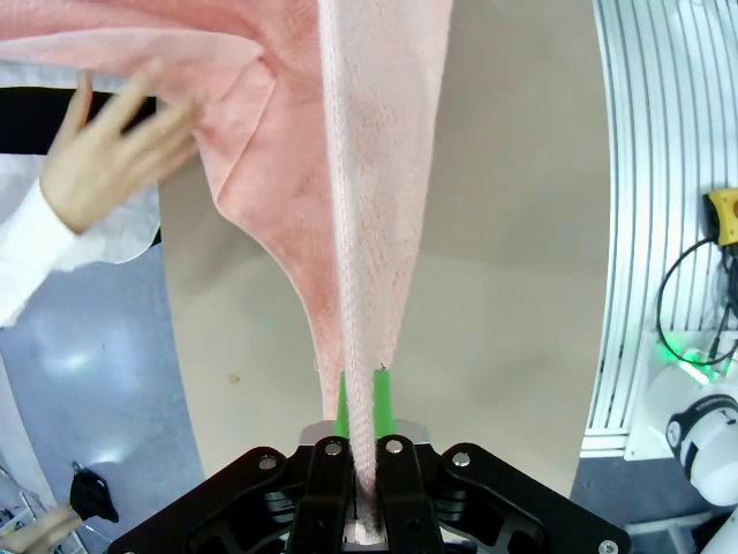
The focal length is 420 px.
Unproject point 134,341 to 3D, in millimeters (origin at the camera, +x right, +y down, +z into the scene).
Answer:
(-1094, 267, 1742)

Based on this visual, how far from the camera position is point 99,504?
200.6 centimetres

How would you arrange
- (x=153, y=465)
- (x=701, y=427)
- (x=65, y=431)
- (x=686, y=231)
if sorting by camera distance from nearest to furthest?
(x=701, y=427) → (x=686, y=231) → (x=153, y=465) → (x=65, y=431)

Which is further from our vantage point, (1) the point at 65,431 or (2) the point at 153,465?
(1) the point at 65,431

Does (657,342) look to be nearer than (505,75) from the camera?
No

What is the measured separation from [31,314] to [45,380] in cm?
43.3

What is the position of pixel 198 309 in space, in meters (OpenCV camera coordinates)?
(-0.242, 0.037, 0.566)

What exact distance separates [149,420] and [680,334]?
7.051 ft

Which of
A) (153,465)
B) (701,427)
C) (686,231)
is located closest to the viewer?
(701,427)

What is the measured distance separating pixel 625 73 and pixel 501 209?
32.8 cm

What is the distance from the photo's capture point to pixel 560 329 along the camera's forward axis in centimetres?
45.9

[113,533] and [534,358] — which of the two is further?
[113,533]

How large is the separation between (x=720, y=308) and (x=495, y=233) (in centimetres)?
45.2

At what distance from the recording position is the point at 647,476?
132.7 cm

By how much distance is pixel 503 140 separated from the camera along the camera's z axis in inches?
16.91

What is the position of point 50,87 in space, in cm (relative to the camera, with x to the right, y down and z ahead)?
(-36.1, -22.4, 33.8)

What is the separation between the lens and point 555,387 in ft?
1.557

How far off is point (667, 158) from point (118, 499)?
3034 millimetres

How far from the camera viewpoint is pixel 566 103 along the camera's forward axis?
0.403m

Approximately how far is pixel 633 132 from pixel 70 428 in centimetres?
298.5

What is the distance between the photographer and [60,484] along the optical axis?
7.552ft

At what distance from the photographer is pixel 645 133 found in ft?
1.623

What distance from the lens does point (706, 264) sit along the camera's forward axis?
508 mm
